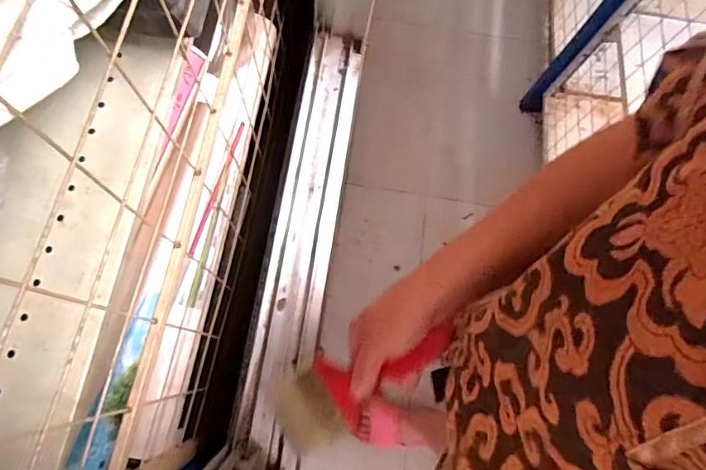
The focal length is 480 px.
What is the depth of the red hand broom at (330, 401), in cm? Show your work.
Edge pixels: (274, 391), (449, 346)
Physical size ≈ 15.7 cm
Size in pixels = sqrt((449 - 274)^2 + (391 - 346)^2) = 181 px
Depth = focal length * physical size / size in pixels = 480 * 15.7 / 181 = 41.6 cm
